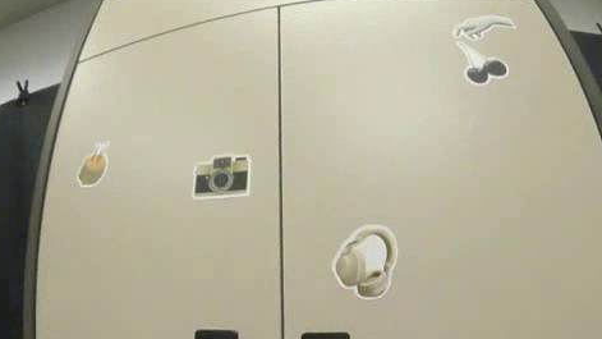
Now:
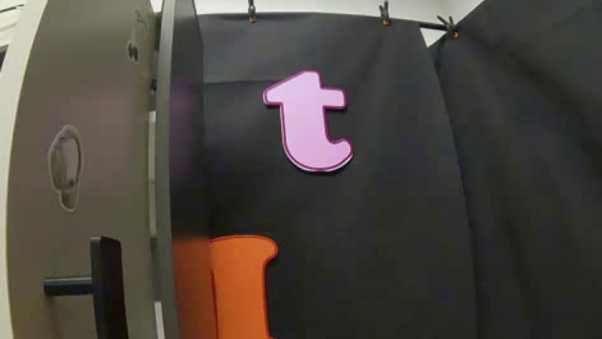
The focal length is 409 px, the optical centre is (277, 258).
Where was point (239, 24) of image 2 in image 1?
hidden
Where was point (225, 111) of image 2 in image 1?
hidden
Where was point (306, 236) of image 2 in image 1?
hidden
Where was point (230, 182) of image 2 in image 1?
hidden
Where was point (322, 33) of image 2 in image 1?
hidden
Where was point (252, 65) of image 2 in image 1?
hidden
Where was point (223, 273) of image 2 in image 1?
hidden
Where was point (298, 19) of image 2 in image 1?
hidden
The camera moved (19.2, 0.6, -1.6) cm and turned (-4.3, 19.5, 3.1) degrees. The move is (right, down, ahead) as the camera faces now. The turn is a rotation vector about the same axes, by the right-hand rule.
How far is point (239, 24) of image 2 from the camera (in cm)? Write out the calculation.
Match in image 1: hidden, so can't triangulate
Depth by eye ≈ 100.3 cm
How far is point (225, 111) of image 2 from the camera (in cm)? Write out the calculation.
Match in image 1: hidden, so can't triangulate
Depth by eye ≈ 94.6 cm
